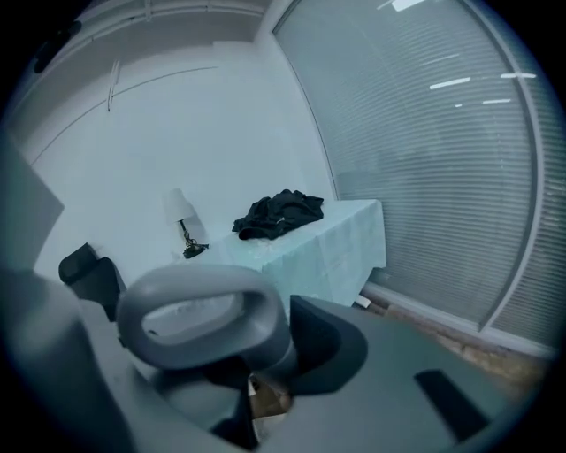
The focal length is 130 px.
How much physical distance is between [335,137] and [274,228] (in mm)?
670

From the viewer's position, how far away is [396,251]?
2.123 feet

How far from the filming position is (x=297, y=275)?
1.368ft

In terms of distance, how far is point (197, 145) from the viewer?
2.239 ft

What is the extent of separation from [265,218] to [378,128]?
750 mm

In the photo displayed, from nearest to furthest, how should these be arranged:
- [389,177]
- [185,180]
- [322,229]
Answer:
[322,229] → [389,177] → [185,180]

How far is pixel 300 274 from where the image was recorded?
1.380 feet

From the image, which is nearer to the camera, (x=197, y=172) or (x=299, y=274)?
(x=299, y=274)

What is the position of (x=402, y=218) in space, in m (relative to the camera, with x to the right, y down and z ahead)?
(0.617, -0.050, 0.559)

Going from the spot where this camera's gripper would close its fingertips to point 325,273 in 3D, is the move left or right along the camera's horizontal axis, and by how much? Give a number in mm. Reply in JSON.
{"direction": "right", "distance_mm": 159}

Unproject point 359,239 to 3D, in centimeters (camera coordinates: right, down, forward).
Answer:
(34.3, 4.9, 56.1)

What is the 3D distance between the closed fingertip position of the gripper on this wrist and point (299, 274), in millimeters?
333

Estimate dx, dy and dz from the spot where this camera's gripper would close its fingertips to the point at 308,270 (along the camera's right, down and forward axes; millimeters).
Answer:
(87, 88, 328)

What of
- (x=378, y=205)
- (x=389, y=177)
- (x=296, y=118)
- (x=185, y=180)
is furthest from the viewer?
(x=296, y=118)

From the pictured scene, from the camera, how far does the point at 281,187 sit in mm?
976

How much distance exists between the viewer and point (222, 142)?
748mm

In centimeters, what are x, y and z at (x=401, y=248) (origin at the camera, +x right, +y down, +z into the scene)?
(66.8, 11.3, 61.5)

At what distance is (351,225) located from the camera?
524 mm

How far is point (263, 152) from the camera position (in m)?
0.879

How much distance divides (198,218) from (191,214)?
0.362 feet

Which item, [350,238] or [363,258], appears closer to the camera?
[350,238]

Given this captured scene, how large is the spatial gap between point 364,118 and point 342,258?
69.9 cm

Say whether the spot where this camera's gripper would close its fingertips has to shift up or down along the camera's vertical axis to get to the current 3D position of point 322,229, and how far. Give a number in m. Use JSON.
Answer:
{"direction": "up", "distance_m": 0.049}

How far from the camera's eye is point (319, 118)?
0.699m

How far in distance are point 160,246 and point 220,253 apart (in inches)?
19.84

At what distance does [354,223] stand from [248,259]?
1.475ft

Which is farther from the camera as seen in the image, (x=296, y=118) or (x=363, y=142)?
(x=296, y=118)
